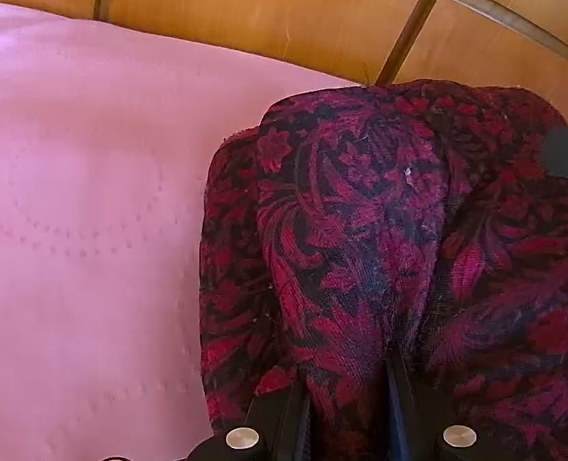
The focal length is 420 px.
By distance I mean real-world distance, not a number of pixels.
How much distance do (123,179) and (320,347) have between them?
20.7 centimetres

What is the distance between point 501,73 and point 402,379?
1.758 ft

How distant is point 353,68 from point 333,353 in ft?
1.536

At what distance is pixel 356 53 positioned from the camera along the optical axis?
1.595ft

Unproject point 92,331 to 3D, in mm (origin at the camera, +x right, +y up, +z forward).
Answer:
(-97, -48, 192)

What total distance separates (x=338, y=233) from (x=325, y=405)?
0.047m

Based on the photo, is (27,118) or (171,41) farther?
(171,41)

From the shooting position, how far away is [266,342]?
12.9 cm

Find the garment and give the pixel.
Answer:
[419,277]

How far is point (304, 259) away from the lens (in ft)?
0.382

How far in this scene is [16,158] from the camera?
0.252 meters

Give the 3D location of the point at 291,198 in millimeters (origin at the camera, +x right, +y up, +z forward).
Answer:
(2, 9, 124)

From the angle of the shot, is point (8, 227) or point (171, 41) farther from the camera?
point (171, 41)

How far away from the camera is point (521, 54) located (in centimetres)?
46.7

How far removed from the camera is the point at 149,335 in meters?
0.200

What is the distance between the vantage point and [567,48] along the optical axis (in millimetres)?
449

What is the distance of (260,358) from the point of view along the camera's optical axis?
126 millimetres

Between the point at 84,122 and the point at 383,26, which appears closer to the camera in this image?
the point at 84,122
